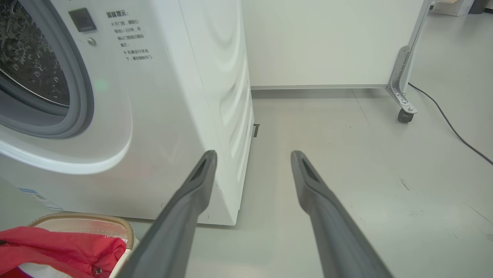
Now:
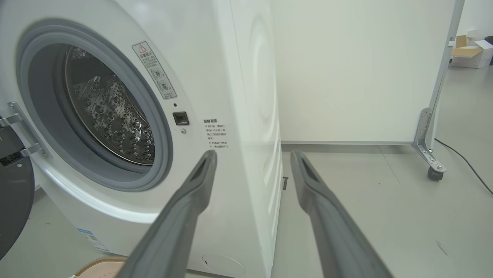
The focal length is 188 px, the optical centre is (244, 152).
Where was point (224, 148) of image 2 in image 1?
[147, 60]
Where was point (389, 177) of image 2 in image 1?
[360, 121]
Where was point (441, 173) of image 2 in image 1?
[411, 115]
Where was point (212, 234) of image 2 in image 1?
[164, 181]
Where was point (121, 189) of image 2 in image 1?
[46, 135]
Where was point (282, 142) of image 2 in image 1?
[253, 87]
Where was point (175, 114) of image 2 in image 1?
[72, 14]
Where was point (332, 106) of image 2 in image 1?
[307, 42]
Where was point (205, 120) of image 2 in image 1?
[108, 14]
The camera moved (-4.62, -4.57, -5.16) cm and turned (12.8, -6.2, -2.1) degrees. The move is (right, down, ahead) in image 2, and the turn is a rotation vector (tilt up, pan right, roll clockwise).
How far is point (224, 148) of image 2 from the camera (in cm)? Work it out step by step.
Match in image 1: (147, 60)
Lens distortion: small
With the camera's turn undone = (147, 60) rotated by (-12.8, 6.2, 2.1) degrees = (180, 108)
Shift in x = 180 - 224 = -44 px
Pixels from centre = 180 - 244 = -64 px
Depth = (focal length * move right - pixels from centre * move ahead) / shift = (188 * (-4.62) - (-64) * (-5.16)) / (-44) = (-868.56 - 330.24) / (-44) = -1198.8 / (-44) = 27.2 cm
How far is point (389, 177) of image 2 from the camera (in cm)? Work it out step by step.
Match in image 1: (360, 121)
Lens distortion: small
With the camera's turn undone = (360, 121) rotated by (-12.8, 6.2, 2.1) degrees = (389, 168)
Shift in y = 168 - 177 = -9 px, too small to triangulate
Estimated depth: about 73.4 cm
